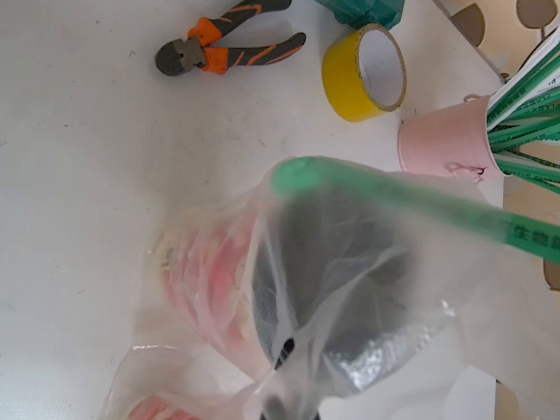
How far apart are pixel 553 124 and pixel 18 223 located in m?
0.52

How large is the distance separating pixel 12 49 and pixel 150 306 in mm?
184

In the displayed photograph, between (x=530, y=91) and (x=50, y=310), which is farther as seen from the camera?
(x=530, y=91)

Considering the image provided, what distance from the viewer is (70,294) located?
0.850ft

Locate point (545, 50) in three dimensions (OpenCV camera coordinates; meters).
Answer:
(0.276, -0.156, 0.388)

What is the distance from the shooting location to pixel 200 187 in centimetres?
32.0

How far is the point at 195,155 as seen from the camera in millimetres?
319

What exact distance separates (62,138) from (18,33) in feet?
0.22

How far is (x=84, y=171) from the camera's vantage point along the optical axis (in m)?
0.27

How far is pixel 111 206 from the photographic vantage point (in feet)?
0.91

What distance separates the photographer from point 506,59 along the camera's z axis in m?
0.71

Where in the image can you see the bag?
(314, 310)

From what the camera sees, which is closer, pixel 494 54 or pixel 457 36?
pixel 457 36

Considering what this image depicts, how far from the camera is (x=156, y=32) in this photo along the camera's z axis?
30.4cm

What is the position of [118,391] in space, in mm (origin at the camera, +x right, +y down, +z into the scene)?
(-112, 119, 274)

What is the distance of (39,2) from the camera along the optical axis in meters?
0.26

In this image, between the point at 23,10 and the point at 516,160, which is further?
the point at 516,160
